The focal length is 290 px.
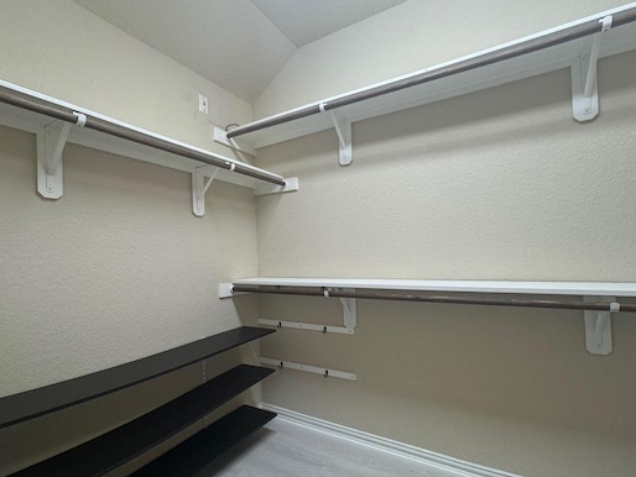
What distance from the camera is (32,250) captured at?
38.3 inches

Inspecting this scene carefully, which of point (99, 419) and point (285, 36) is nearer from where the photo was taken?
point (99, 419)

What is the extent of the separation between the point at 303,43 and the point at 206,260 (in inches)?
56.1

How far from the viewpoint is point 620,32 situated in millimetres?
1096

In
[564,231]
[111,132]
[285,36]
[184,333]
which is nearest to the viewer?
[111,132]

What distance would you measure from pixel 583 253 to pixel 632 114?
528 millimetres

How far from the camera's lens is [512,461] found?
123 cm

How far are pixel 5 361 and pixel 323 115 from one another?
165 centimetres

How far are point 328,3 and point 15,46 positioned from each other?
1.34 m

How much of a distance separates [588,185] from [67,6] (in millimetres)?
2144

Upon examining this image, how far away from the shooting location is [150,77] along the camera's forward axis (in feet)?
4.67

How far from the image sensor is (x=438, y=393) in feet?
4.55

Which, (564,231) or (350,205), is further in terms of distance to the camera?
(350,205)

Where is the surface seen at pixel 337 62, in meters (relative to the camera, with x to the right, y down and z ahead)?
(0.10, -1.00, 1.73)

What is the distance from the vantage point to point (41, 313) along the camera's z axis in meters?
0.97

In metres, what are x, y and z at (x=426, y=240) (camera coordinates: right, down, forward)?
(0.52, 0.02, 1.44)

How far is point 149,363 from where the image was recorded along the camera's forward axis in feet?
3.87

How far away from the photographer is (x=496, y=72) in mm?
1279

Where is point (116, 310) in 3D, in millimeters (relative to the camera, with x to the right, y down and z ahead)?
(-862, 314, 1181)

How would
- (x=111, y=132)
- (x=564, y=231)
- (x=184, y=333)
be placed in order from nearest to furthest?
(x=111, y=132) → (x=564, y=231) → (x=184, y=333)

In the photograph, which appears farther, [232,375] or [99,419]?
[232,375]

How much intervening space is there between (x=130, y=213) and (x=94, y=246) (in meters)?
0.21

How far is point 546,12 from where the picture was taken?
4.23ft
